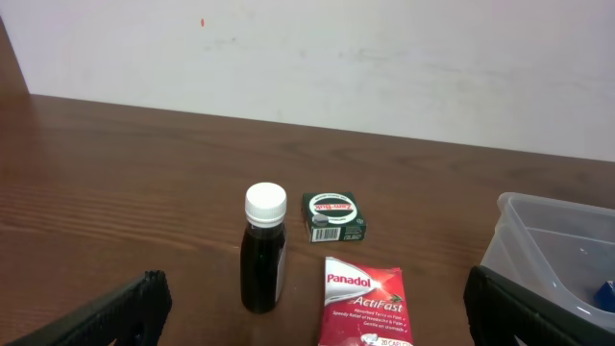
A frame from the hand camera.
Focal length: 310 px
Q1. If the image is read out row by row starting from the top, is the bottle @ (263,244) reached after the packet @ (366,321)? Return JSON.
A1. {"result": "no"}

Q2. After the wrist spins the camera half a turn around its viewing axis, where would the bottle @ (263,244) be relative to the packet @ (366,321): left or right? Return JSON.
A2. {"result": "right"}

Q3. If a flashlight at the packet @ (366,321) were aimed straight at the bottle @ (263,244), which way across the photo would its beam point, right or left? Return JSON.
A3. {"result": "left"}

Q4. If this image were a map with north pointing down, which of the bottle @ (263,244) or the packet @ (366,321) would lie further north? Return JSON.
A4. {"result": "the packet"}

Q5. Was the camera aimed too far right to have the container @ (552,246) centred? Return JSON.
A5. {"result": "no"}

